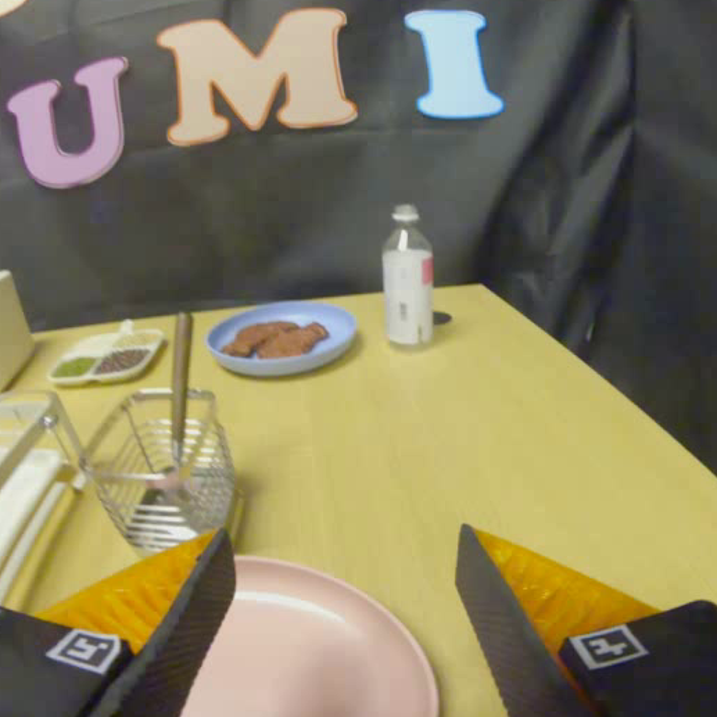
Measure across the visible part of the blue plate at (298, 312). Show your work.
Real size ≈ 20.6 cm
Opposite edges: (209, 347), (355, 331)
Size in pixels = √((355 - 209)² + (347 - 331)²) = 147 px
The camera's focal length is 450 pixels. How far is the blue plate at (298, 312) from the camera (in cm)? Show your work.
Distance = focal length × real size / size in pixels = 450 × 20.6 / 147 = 63.1 cm
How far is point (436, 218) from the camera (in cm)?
82.2
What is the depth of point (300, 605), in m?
0.26
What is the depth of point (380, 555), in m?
0.31
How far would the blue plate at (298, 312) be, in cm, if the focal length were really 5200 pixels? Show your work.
Distance = focal length × real size / size in pixels = 5200 × 20.6 / 147 = 728.7 cm
